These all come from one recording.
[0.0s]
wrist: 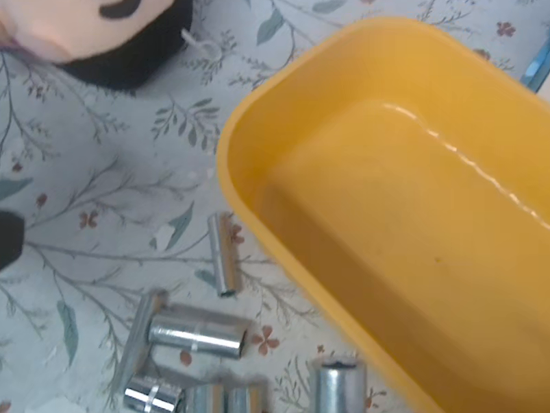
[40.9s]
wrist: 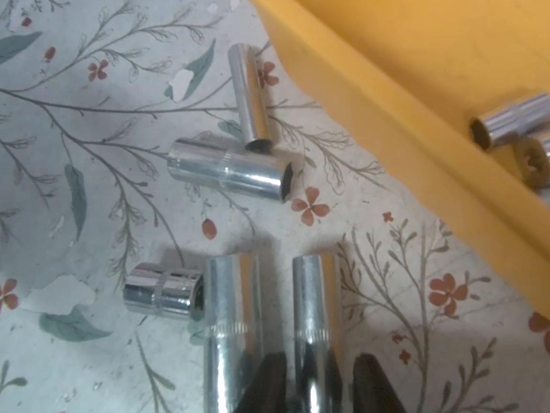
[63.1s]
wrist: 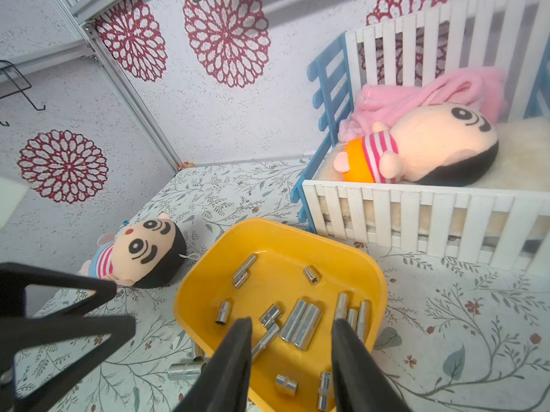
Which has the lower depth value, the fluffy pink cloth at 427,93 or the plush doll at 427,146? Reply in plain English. The plush doll, by the look of it.
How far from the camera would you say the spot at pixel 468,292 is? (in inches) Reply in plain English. 9.7 inches or so.
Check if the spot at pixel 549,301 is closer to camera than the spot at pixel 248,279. yes
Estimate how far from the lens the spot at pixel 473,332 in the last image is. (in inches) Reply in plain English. Depth: 8.7 inches.
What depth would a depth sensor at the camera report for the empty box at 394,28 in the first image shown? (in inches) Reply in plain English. The camera is 10.9 inches from the empty box at 394,28 in the first image shown.
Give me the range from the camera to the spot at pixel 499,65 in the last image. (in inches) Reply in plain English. Close to 12.7 inches.
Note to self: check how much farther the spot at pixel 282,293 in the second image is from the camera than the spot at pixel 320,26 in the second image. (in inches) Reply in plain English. The gap is 2.2 inches.
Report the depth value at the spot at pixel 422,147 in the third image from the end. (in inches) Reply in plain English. Approximately 12.0 inches.
